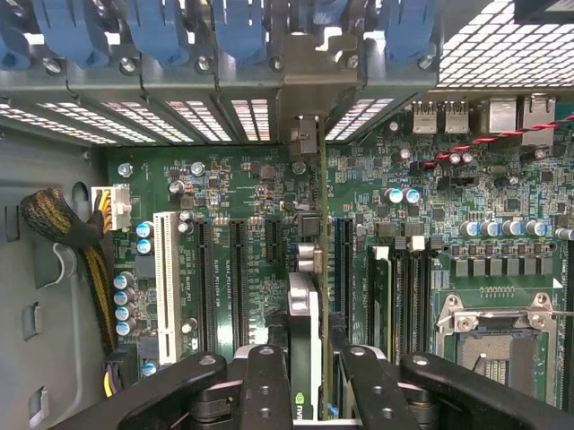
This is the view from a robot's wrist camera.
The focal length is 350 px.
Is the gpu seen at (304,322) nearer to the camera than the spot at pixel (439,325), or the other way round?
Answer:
the gpu seen at (304,322)
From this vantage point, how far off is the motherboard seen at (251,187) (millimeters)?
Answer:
206 mm
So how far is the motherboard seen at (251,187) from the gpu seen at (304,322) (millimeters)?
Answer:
98 mm
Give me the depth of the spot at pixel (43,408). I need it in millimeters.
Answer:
155 mm
